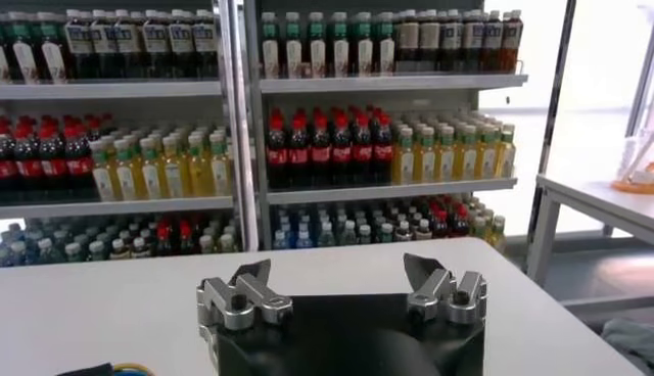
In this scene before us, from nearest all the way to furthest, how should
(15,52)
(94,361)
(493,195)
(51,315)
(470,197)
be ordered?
(94,361) < (51,315) < (15,52) < (470,197) < (493,195)

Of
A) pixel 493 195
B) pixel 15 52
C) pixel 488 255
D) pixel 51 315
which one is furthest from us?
pixel 493 195

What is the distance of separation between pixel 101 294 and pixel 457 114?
130.8cm

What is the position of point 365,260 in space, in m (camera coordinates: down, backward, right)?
(0.114, -0.572, 0.058)

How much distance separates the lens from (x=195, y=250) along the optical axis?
1.151 m

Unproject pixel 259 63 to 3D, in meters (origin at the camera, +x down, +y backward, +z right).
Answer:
(-0.396, -1.045, -0.223)

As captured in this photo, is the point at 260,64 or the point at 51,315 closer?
the point at 51,315

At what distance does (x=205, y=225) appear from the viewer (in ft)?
4.141

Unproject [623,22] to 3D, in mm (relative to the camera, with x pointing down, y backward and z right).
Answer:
(-854, -1702, 1478)

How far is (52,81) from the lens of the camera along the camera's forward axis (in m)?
1.004

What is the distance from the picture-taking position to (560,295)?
66.58 inches

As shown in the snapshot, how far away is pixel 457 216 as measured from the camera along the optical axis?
1.210 metres

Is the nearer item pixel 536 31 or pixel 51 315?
pixel 51 315

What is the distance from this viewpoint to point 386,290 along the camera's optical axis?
494 mm

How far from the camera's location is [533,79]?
1.665 metres

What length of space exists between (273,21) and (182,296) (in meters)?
0.862

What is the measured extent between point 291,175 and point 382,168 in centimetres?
31.0

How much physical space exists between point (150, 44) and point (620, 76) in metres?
2.246

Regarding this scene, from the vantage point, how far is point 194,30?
100.2 centimetres

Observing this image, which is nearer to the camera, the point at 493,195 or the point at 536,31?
the point at 536,31

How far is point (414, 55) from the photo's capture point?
43.14 inches

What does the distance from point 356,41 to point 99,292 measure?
945 millimetres

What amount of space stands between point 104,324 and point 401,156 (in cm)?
93.1
